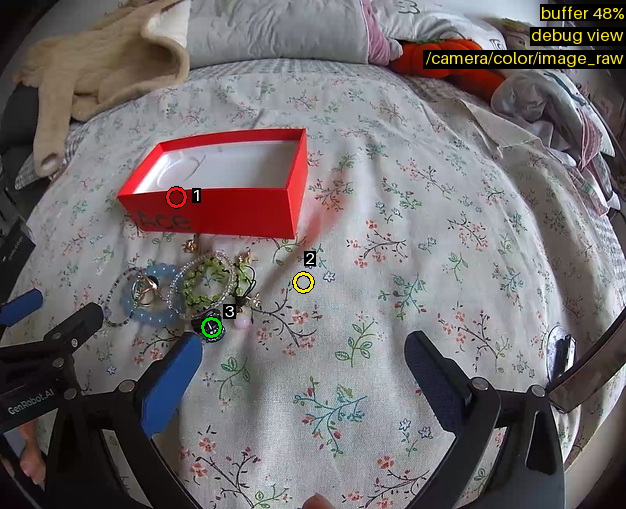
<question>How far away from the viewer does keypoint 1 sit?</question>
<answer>Keypoint 1 sits 175 millimetres from the camera.</answer>
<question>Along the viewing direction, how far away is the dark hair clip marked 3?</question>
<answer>The image puts the dark hair clip marked 3 at a depth of 154 millimetres.</answer>
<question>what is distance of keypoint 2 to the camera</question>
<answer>The image puts keypoint 2 at a depth of 184 millimetres.</answer>
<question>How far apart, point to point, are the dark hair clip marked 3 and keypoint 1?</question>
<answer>The direct distance between the dark hair clip marked 3 and keypoint 1 works out to 110 millimetres.</answer>
